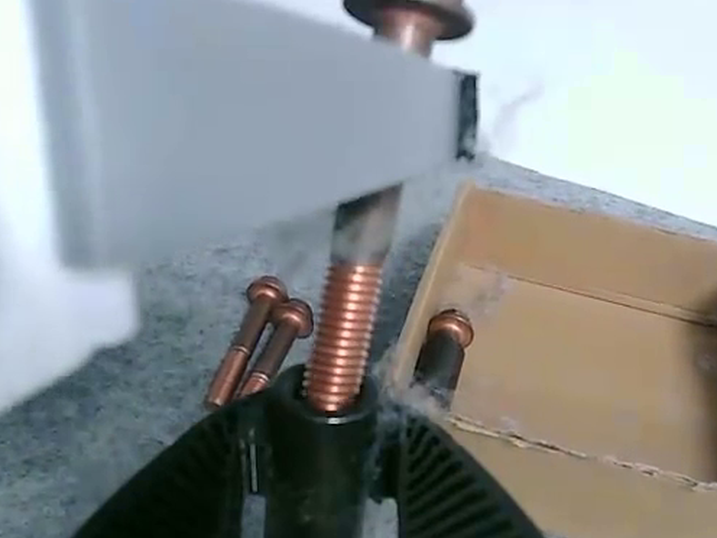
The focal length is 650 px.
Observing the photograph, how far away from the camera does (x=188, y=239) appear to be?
0.181 ft

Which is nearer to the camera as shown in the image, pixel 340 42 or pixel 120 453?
pixel 340 42

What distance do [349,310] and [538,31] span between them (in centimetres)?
38.0

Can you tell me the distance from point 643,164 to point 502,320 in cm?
19.1

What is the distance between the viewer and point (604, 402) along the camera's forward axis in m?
0.289

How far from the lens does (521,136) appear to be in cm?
46.9

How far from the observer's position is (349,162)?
7.2 cm

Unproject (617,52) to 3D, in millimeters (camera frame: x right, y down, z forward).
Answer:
(163, -135, 415)

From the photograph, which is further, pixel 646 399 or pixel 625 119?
pixel 625 119

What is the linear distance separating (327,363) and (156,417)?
0.170m

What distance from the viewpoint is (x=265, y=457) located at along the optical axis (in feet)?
0.369

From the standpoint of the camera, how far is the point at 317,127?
0.217 ft

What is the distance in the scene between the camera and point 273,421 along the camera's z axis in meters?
0.109

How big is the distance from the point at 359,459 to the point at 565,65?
387mm

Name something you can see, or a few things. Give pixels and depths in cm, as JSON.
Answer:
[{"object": "short black cylindrical sleeve", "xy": [311, 493], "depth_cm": 11.0}]

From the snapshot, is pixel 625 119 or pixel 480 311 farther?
pixel 625 119

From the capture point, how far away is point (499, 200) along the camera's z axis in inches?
13.04

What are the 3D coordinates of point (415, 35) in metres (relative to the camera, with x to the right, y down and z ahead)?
(0.009, -0.035, 0.100)
